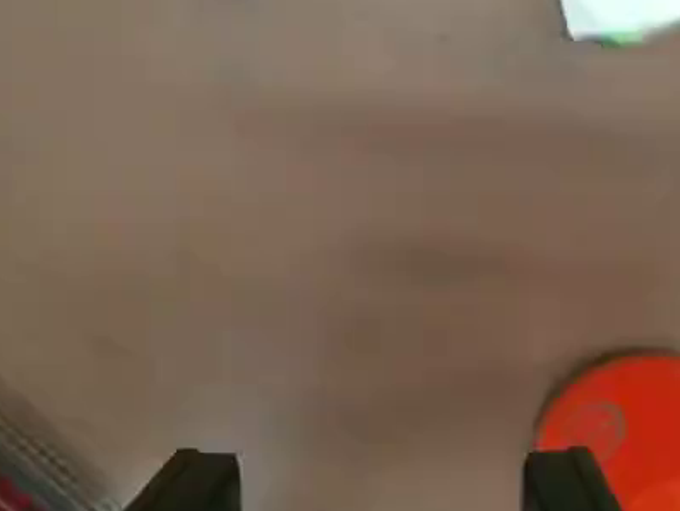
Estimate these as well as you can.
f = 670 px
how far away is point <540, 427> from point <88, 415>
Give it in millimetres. 401 millimetres
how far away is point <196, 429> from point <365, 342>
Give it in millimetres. 177 millimetres
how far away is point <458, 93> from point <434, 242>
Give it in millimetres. 118 millimetres
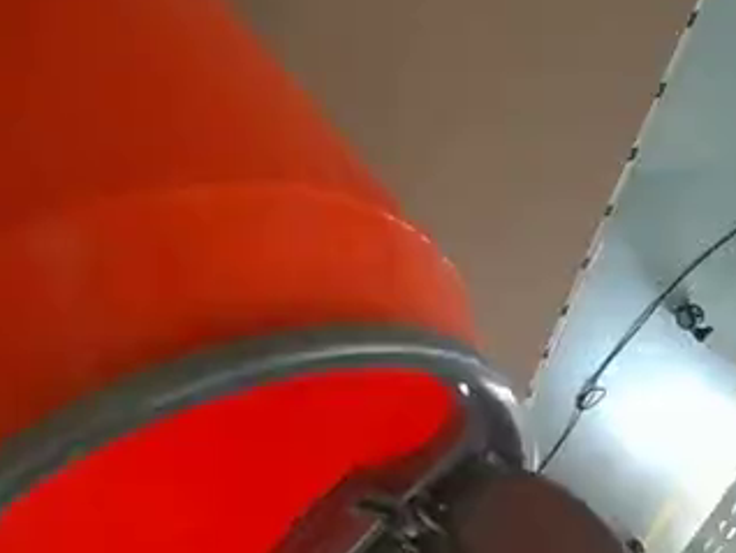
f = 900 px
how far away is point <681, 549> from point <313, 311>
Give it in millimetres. 2771 millimetres
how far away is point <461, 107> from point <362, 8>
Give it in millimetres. 79 millimetres
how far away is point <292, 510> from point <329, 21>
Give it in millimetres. 202 millimetres
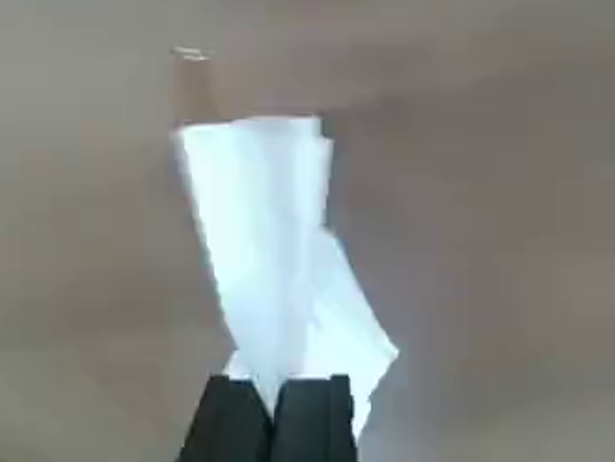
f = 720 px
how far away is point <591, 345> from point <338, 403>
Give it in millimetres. 277 millimetres
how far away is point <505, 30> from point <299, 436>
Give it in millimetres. 225 millimetres
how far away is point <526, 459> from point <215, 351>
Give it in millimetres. 187 millimetres
